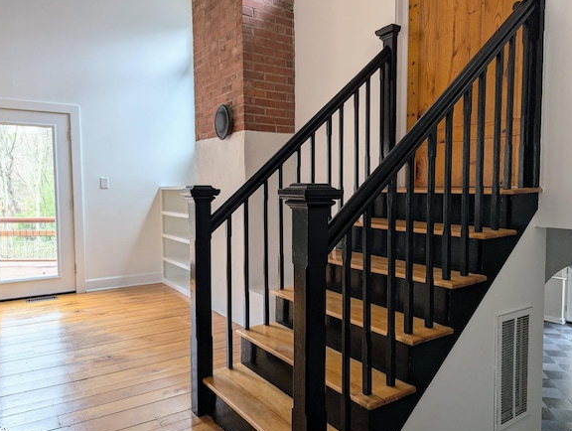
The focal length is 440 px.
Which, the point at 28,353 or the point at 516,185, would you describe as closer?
the point at 516,185

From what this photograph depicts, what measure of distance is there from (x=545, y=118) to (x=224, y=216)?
162 cm

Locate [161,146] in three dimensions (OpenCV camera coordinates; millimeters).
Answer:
(-1479, -820, 5216)

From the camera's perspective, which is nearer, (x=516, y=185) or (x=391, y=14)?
(x=516, y=185)

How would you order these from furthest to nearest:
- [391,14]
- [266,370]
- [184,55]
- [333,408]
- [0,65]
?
[184,55] → [0,65] → [391,14] → [266,370] → [333,408]

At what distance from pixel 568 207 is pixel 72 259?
4.54 m

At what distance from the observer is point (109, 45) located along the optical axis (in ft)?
15.7

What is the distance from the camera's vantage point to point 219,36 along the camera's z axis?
373 cm

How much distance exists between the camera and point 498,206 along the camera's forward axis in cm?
196

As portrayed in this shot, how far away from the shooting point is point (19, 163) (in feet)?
14.6

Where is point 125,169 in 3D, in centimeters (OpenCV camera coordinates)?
(-182, -52, 499)

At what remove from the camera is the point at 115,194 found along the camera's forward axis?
16.2 ft

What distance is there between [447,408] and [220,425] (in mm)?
1041

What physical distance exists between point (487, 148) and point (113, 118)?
12.9 feet

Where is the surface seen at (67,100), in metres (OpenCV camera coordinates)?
(-2.29, -1.20, 4.60)

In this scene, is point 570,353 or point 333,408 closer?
point 333,408

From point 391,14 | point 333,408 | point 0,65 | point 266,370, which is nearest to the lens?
point 333,408

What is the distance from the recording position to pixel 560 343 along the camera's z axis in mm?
5211

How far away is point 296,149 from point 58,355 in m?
2.11

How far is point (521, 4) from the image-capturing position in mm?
2001

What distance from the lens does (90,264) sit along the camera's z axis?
484cm

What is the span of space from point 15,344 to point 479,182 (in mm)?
3248

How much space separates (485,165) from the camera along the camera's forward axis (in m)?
2.50
